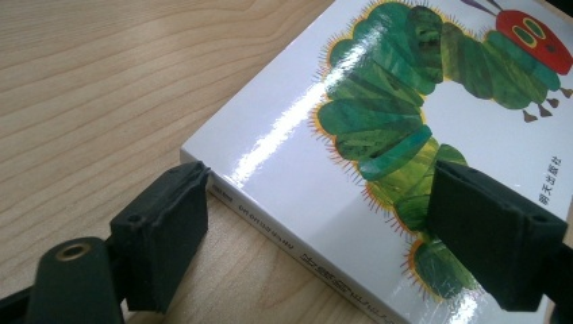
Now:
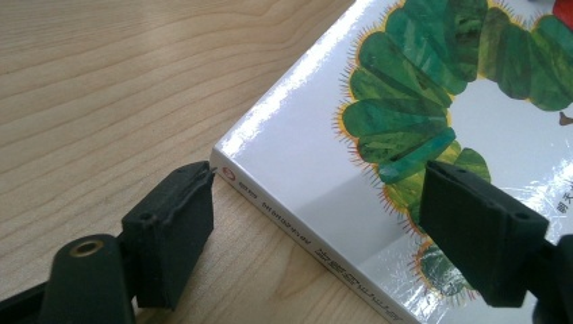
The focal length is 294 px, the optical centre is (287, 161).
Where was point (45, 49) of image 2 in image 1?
[10, 52]
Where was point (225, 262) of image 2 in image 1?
[200, 270]
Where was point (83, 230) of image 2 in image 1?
[41, 240]
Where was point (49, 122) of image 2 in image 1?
[10, 127]
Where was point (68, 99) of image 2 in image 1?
[33, 102]
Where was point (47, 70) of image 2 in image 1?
[12, 74]
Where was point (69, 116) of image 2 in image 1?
[33, 120]
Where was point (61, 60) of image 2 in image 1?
[28, 63]
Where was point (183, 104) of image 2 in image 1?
[158, 103]
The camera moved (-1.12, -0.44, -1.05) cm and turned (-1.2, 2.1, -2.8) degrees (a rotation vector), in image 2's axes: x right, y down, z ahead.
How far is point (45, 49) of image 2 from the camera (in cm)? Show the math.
Match in image 1: (10, 52)
Lens distortion: small
Without the rotation = (10, 52) rotated by (1.2, -2.1, 2.8) degrees = (-7, 26)
Parallax in x = -7 − 45 = -52 px
Pixels from centre = -7 − 287 = -294 px
Depth = (focal length × move right − pixels from centre × move ahead) ÷ parallax = (294 × (-1.12) − (-294) × (-1.05)) ÷ (-52) = (-329.28 − 308.7) ÷ (-52) = -637.98 ÷ (-52) = 12.3 cm
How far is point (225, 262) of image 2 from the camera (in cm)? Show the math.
Match in image 1: (200, 270)
Lens distortion: small
Without the rotation = (200, 270) rotated by (1.2, -2.1, 2.8) degrees = (184, 260)
Parallax in x = 184 − 225 = -41 px
Pixels from centre = 184 − 287 = -103 px
Depth = (focal length × move right − pixels from centre × move ahead) ÷ parallax = (294 × (-1.12) − (-103) × (-1.05)) ÷ (-41) = (-329.28 − 108.15) ÷ (-41) = -437.43 ÷ (-41) = 10.7 cm
